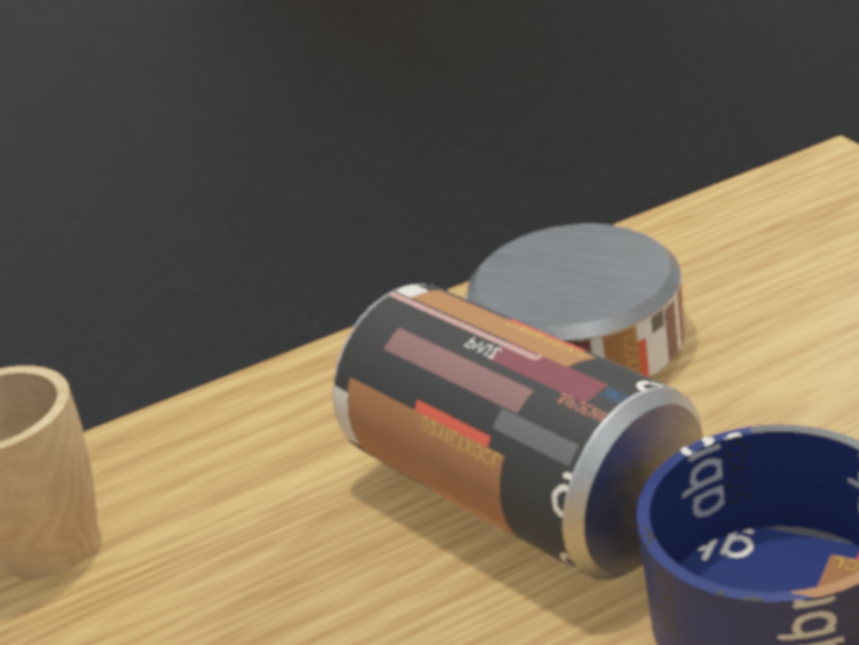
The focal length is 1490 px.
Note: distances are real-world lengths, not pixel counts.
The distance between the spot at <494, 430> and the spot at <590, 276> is 13 cm.
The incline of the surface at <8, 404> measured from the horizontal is 87°.
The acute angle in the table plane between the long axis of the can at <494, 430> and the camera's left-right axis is 48°.
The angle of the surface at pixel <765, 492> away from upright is 1°.
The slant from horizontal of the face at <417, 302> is 4°.
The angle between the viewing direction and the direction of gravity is 59°.
